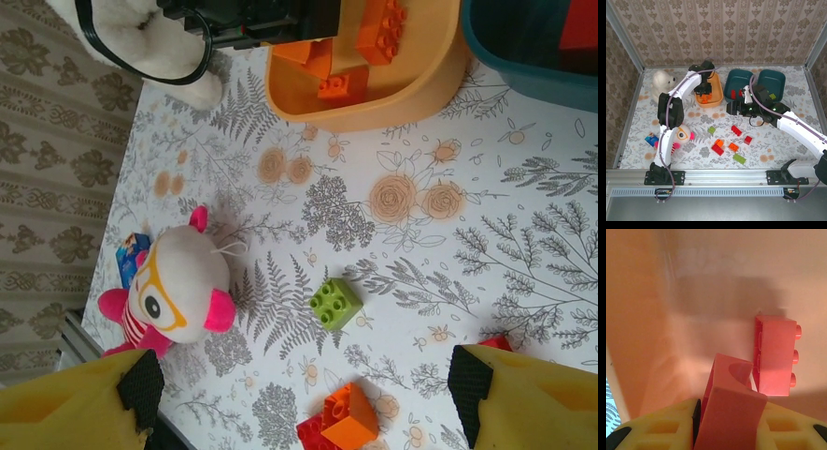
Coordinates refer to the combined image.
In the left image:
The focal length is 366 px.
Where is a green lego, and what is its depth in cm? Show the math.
Position in the image: (334, 303)
Opposite edges: (319, 318), (351, 286)
Size in the image = √((351 − 319)² + (318 − 286)²) = 45 px
Real size ≈ 3.7 cm
Depth = focal length × real size ÷ size in the image = 366 × 3.7 ÷ 45 = 30.1 cm
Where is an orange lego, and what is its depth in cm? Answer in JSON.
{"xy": [346, 426], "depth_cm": 26.4}
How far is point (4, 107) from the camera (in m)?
0.542
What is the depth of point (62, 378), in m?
0.073
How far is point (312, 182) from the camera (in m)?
0.355
